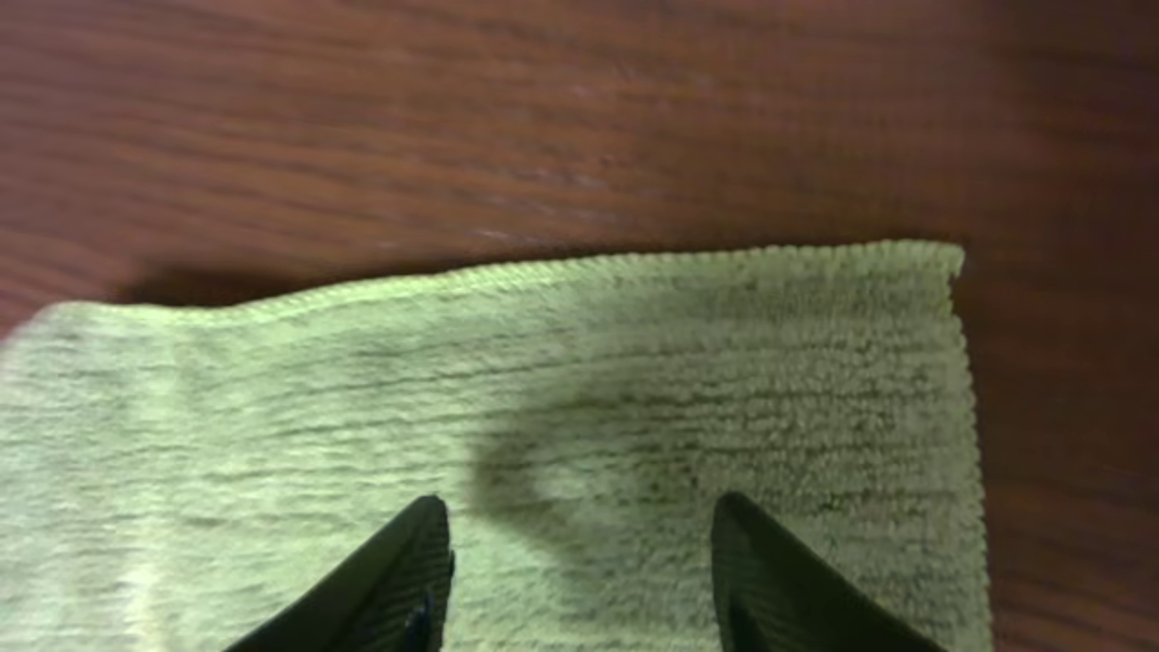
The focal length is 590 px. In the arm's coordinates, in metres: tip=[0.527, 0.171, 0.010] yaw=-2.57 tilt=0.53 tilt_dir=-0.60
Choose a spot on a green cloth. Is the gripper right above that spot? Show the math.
Green cloth: at (573, 392)
Where the gripper would land: (593, 512)
Gap right in the image ≈ -0.003 m
Gap up in the image ≈ 0.022 m
Image right, in the arm's axes = (cos(yaw), sin(yaw)) = (cos(-2.57), sin(-2.57)) = (-0.841, -0.541)
Image up, in the arm's axes = (-sin(yaw), cos(yaw)) = (0.541, -0.841)
Move = gap right × image right + gap up × image up = -0.003 × (-0.841, -0.541) + 0.022 × (0.541, -0.841) = (0.014, -0.017) m
New position = tip + move = (0.527, 0.171) + (0.014, -0.017) = (0.541, 0.154) m
Length of the move = √(0.014² + (-0.017)²) = 0.022 m
Lined up (within 0.02 m)? 0.022 ≥ 0.02, so no
